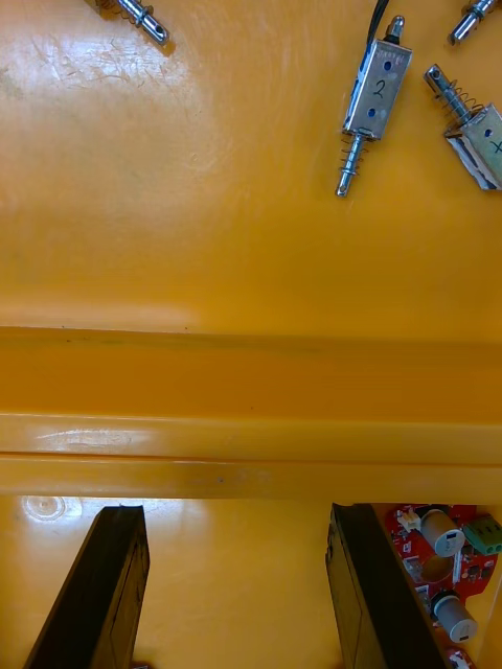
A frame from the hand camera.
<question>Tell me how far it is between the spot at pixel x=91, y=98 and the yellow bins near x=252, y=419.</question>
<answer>Roughly 13.5 cm</answer>
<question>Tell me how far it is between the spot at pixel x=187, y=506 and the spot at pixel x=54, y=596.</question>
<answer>Roughly 10.0 cm</answer>
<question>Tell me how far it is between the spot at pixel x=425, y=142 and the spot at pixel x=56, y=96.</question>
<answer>Roughly 14.5 cm</answer>
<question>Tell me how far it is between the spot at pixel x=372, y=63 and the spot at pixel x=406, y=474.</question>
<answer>Roughly 14.0 cm</answer>
